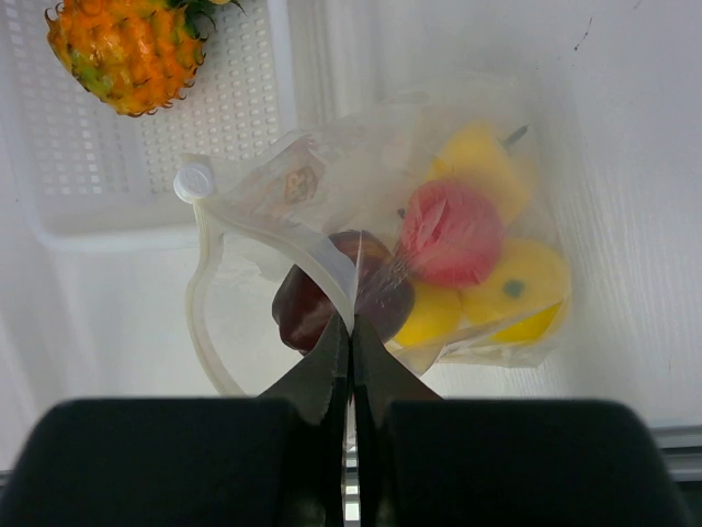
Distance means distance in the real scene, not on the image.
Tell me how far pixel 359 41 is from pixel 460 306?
238mm

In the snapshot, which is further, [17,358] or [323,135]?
[17,358]

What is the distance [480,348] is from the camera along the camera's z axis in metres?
0.35

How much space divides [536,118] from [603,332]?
17.8cm

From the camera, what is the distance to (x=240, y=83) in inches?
15.61

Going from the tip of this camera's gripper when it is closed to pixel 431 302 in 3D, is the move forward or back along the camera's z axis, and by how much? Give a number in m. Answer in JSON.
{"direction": "forward", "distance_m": 0.141}

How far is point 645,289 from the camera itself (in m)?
0.33

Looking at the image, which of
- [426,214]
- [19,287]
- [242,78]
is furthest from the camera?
[19,287]

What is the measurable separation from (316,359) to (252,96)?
1.168ft

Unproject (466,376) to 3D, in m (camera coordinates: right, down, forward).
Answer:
(0.099, 0.096, 0.383)

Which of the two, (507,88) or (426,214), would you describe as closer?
(426,214)

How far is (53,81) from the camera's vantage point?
387mm

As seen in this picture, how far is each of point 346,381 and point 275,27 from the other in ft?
0.86

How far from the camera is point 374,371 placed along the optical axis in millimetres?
94

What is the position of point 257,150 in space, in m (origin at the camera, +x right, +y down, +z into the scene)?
(-0.092, -0.110, 0.402)

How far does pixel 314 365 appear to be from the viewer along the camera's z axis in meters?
0.10

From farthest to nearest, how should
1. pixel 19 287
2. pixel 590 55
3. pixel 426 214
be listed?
1. pixel 19 287
2. pixel 590 55
3. pixel 426 214

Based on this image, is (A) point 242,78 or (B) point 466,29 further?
(A) point 242,78

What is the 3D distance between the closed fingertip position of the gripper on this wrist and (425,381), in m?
0.27

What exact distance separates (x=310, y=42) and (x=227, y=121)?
10.6 cm

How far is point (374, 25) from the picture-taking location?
355mm

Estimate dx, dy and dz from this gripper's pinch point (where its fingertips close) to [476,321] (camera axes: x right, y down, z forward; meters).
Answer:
(0.086, 0.017, 0.149)

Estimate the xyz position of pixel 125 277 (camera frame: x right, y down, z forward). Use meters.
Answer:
(-0.260, 0.010, 0.482)

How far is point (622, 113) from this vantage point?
31.4 cm

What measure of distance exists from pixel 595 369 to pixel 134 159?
0.48 m

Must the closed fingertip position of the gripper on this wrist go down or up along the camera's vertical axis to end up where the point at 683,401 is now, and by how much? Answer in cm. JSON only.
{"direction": "down", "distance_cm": 8.5}

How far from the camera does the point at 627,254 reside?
328 millimetres
